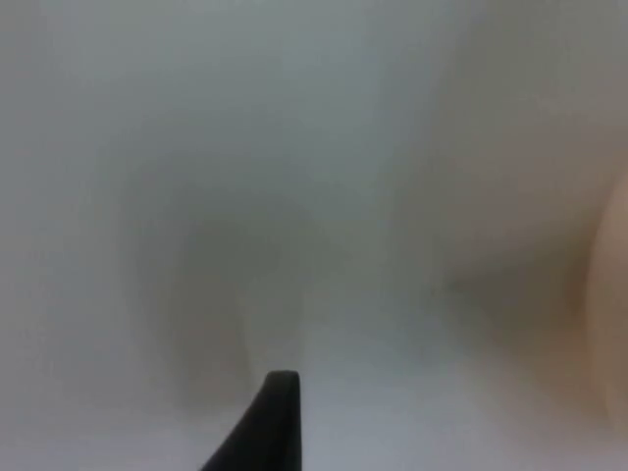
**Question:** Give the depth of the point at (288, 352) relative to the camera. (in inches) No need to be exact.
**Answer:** about 6 inches

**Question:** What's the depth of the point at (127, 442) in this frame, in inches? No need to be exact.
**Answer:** about 5 inches

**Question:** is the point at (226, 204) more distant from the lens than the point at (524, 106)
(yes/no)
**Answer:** no

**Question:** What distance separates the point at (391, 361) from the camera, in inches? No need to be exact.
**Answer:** about 6 inches

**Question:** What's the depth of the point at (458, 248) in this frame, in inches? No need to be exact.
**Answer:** about 6 inches

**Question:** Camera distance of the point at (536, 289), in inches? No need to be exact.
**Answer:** about 7 inches

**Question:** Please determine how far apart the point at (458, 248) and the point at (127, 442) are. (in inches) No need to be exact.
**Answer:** about 4 inches

